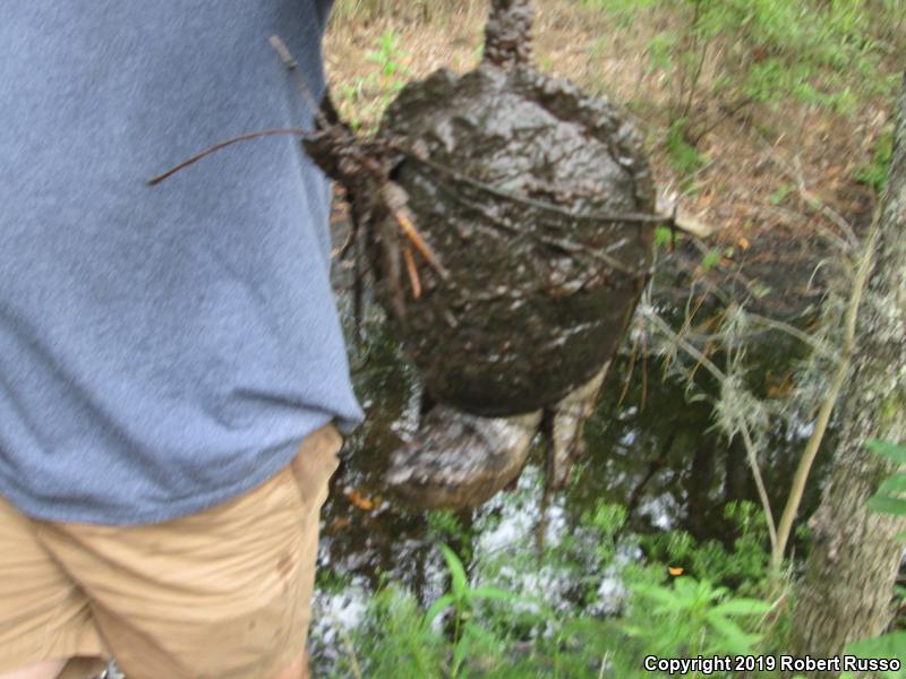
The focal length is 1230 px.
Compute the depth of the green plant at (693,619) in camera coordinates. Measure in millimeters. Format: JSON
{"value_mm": 1614}

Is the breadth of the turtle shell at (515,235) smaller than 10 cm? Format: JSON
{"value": false}

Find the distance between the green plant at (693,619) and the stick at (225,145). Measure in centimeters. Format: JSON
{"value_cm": 89.9}

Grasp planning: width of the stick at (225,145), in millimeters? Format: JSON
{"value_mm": 5}

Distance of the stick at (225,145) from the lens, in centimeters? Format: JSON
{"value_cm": 112.8}

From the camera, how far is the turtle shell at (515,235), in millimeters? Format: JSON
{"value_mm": 1173}

